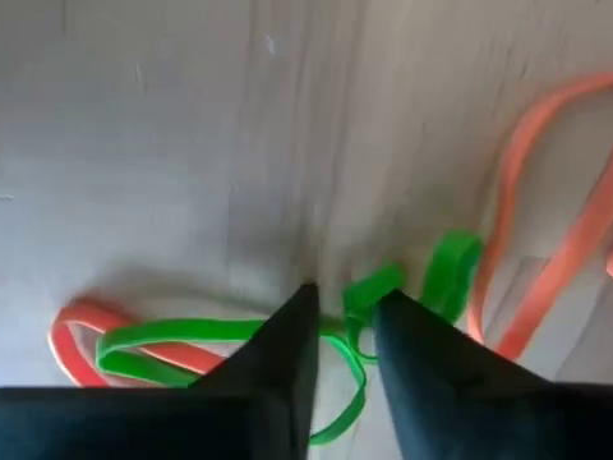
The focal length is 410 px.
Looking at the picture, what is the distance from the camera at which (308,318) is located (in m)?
0.084

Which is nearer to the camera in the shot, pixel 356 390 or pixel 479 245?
pixel 479 245

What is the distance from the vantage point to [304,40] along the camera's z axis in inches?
3.06

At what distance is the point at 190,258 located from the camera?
0.332 ft

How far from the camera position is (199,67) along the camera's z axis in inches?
3.12

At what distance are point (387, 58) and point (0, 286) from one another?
0.105 metres

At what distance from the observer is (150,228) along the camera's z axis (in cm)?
9.6

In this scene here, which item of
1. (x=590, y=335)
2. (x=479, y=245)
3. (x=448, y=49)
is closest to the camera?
(x=448, y=49)

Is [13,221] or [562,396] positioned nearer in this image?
[562,396]

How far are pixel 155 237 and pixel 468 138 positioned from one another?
0.074 metres

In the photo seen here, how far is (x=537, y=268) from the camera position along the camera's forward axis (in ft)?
0.360

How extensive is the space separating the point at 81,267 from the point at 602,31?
125 millimetres

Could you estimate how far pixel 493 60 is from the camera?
82 millimetres

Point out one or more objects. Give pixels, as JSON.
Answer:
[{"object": "green rubber band", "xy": [221, 335]}]

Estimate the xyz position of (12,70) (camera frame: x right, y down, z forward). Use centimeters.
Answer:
(-5.5, -3.0, 7.8)

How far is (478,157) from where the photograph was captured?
92 mm

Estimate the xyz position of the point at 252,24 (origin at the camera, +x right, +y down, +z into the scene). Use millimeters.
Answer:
(-10, -38, 76)

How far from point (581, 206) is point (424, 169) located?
43mm
